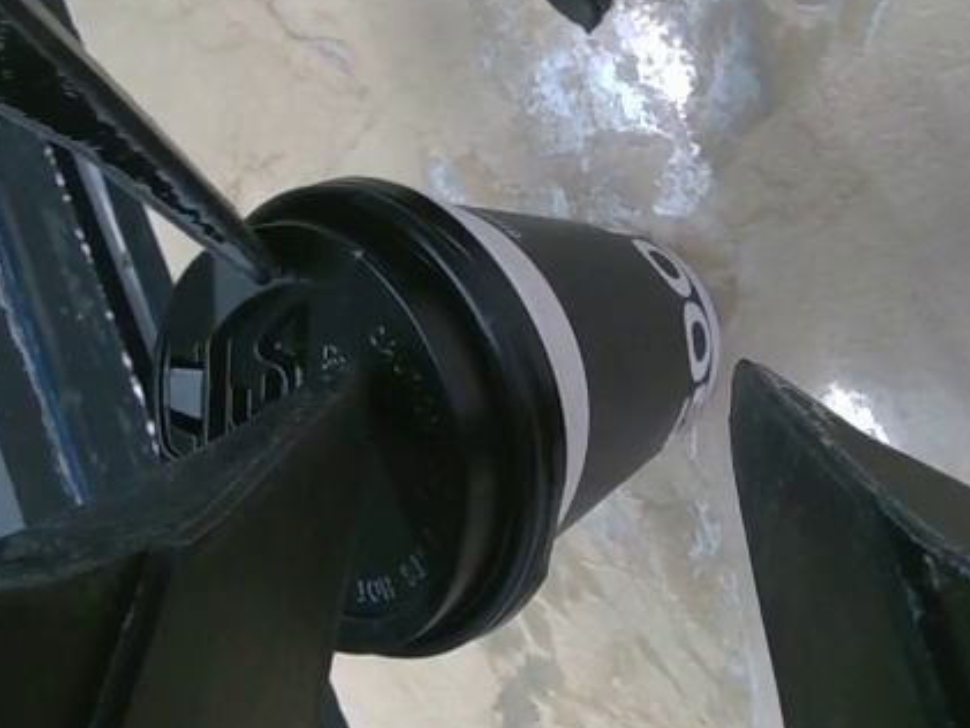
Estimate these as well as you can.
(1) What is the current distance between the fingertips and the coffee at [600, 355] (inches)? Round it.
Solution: The coffee at [600, 355] is 1 inch away.
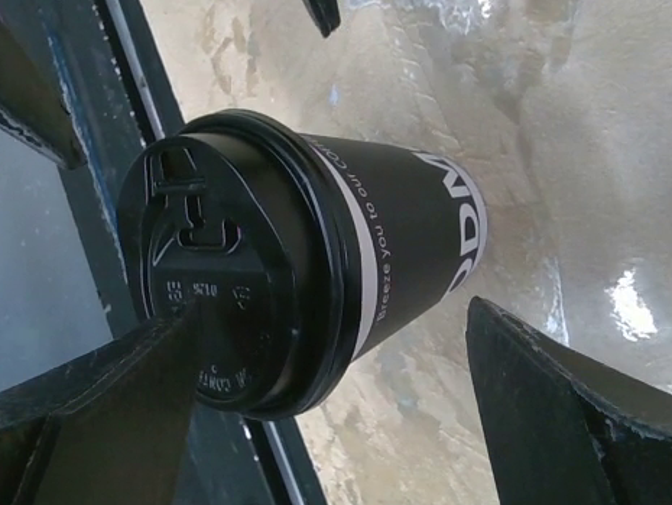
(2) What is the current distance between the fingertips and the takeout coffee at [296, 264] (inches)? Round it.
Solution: The takeout coffee at [296, 264] is 1 inch away.
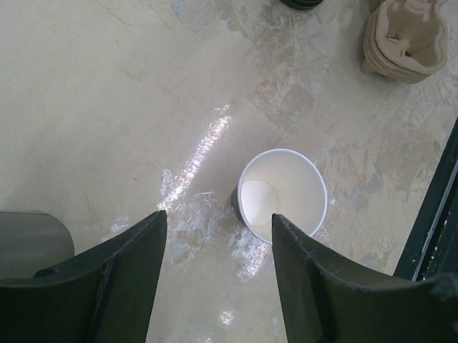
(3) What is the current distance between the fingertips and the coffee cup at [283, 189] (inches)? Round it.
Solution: The coffee cup at [283, 189] is 8 inches away.
